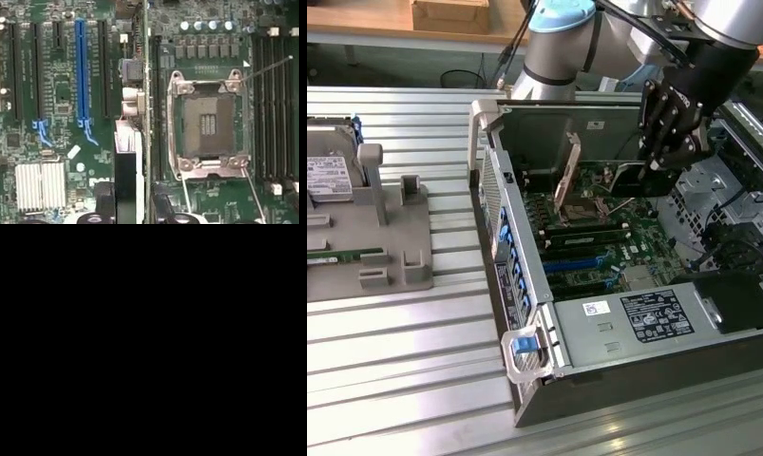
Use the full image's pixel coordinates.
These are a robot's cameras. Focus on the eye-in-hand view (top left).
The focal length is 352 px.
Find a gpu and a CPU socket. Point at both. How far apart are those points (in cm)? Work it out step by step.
Gpu: pixel (131, 180), depth ≈ 13.6 cm
CPU socket: pixel (208, 125), depth ≈ 32.6 cm
Offset in the image plane ≈ 8.2 cm
Depth offset = 32.6 - 13.6 = 19.0 cm
Total distance = √(offset in the image plane² + depth offset²) = √(8.2² + 19.0²) = 20.7 cm
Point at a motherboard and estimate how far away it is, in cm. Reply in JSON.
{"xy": [51, 90], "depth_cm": 32.3}
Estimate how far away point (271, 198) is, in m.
0.329
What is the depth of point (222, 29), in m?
0.325
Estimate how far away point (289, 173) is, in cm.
32.5
